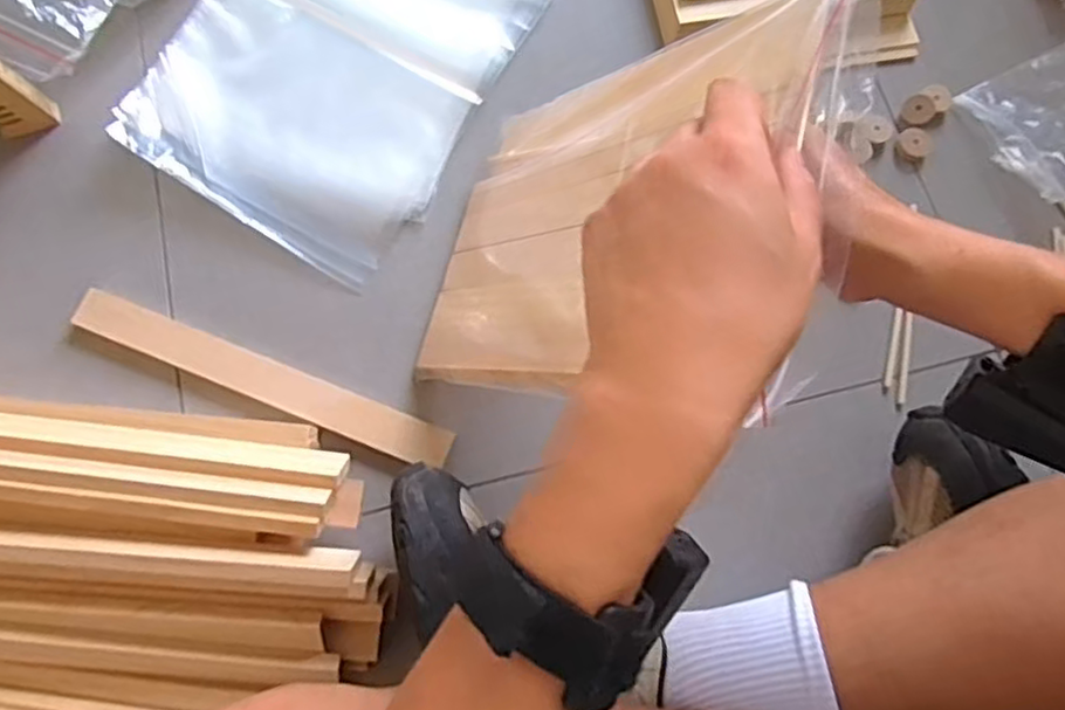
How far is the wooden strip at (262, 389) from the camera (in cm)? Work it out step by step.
Edge pixels: (77, 305), (447, 455)
Real size ≈ 29.6 cm
Apparent size = √((447 - 77)² + (455 - 305)²) = 399 px
Focal length ≈ 750 px
Depth = focal length × real size / apparent size = 750 × 29.6 / 399 = 55.6 cm
